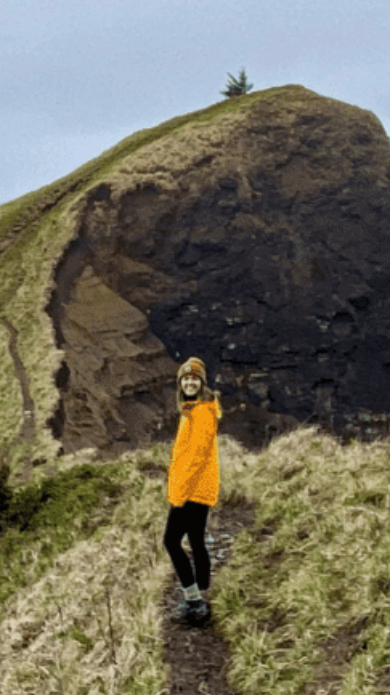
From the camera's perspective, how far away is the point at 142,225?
3929 cm

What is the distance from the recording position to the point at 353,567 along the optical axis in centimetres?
916

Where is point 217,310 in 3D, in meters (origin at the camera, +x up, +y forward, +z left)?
(1.96, 39.13, -1.08)

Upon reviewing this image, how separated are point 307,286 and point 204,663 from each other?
33510 mm

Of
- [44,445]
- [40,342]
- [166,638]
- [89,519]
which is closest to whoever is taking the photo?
[166,638]

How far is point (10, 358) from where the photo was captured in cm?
3071

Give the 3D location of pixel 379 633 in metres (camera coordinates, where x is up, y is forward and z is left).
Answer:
(-2.51, 7.87, -1.65)

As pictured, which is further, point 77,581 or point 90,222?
point 90,222

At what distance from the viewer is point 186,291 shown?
38.6 m

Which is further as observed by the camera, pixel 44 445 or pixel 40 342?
pixel 40 342

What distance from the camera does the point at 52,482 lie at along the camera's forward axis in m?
18.1

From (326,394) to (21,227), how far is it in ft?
58.7

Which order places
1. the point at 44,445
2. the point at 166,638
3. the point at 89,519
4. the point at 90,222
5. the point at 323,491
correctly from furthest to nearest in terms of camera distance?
the point at 90,222
the point at 44,445
the point at 89,519
the point at 323,491
the point at 166,638

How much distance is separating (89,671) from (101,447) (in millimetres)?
16994

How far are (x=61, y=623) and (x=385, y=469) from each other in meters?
4.83

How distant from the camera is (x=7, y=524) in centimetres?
1645

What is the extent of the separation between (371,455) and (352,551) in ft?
11.3

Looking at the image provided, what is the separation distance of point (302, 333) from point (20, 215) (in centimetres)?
1629

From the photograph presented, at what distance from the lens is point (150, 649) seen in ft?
31.4

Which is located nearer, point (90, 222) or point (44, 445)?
point (44, 445)

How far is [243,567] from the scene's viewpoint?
11.0m

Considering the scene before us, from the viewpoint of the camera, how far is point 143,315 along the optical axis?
37.0 m

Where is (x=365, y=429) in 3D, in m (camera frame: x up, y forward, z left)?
(-3.74, 40.66, -8.30)
